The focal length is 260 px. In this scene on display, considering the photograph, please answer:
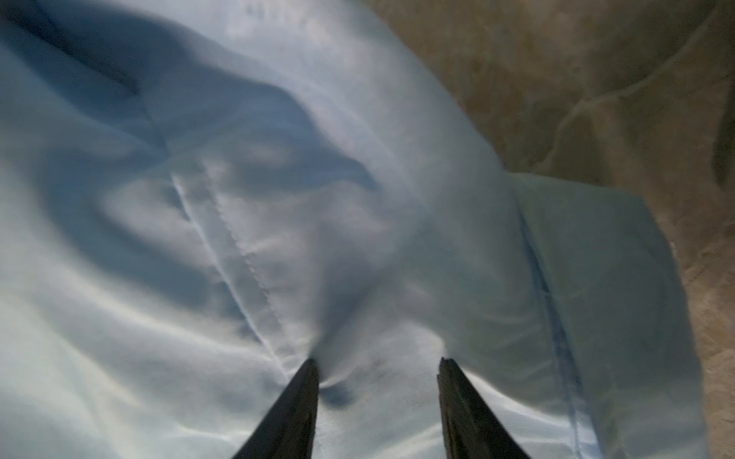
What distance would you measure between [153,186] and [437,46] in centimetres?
9.4

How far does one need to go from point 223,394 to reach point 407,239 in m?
0.082

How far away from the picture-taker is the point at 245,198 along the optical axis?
7.7 cm

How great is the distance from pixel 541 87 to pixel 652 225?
0.200ft

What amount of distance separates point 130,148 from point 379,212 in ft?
0.234

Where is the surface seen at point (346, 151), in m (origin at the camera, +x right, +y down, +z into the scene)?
(-0.009, -0.021, 0.078)

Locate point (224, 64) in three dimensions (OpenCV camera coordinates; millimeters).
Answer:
(-40, -40, 68)

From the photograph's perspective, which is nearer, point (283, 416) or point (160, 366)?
point (283, 416)

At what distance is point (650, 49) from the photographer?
80 millimetres

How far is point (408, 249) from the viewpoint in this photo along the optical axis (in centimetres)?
8.6

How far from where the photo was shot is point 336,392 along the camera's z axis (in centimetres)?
9.5

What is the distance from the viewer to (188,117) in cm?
7.1

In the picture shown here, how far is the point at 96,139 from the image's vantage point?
2.70 inches

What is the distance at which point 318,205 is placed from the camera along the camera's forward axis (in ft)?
0.259

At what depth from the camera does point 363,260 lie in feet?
0.280

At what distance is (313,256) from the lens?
8.4 centimetres

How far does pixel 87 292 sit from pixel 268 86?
7.8 cm

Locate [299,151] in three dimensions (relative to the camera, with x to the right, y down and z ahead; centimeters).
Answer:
(-2.2, -2.0, 7.5)

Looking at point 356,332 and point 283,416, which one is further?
point 356,332

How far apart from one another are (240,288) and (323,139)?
0.051 m
